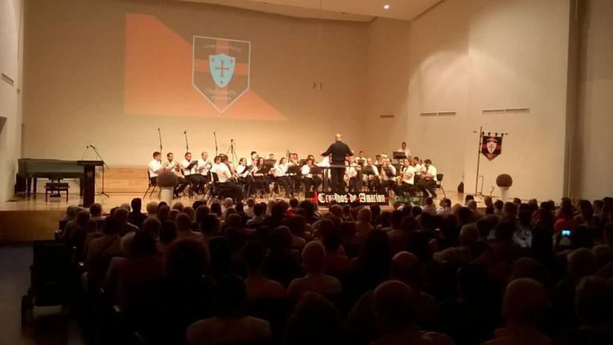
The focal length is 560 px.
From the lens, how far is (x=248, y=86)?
62.2 feet

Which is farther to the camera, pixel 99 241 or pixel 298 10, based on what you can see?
pixel 298 10

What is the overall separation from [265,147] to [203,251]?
16114 mm

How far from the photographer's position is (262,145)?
1933 cm

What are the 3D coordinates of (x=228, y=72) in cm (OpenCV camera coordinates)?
(-257, -329, 1853)

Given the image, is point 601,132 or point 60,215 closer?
point 60,215

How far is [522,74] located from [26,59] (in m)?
13.5

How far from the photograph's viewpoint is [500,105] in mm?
14922

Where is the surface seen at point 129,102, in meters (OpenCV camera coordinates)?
(-5.43, -2.16, 17.30)

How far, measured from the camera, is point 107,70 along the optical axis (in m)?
17.0

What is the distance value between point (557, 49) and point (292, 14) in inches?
366

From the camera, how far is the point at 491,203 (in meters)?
8.02

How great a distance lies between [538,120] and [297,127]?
28.0ft

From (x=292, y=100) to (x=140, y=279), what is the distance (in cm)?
1627

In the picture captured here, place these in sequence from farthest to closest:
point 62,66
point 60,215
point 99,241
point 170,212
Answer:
point 62,66, point 60,215, point 170,212, point 99,241

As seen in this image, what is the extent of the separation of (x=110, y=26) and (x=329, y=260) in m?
14.7

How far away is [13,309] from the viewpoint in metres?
6.02

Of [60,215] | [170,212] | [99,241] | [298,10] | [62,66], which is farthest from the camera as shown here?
[298,10]

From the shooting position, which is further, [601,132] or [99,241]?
[601,132]

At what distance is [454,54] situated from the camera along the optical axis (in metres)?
16.9

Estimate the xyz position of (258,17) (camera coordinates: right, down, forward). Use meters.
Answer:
(-1.62, -5.24, 19.12)

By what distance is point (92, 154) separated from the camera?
55.0 ft

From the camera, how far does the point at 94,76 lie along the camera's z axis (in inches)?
662
